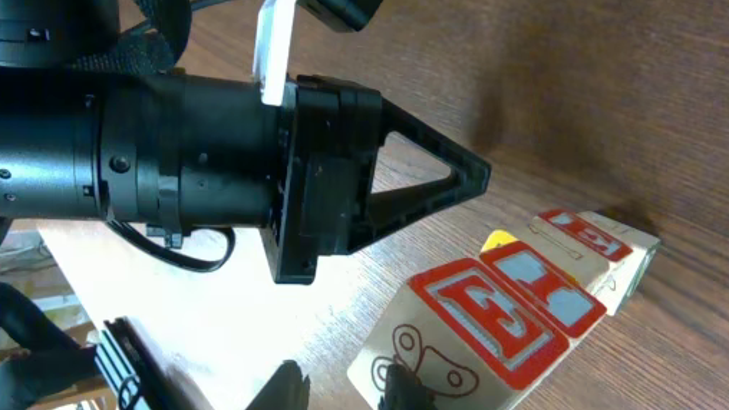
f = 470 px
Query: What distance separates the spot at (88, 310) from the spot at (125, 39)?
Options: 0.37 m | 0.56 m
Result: 0.56 m
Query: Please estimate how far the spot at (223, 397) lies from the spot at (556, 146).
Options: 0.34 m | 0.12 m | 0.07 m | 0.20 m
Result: 0.34 m
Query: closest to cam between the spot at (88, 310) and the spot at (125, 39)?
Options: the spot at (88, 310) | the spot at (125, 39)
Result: the spot at (125, 39)
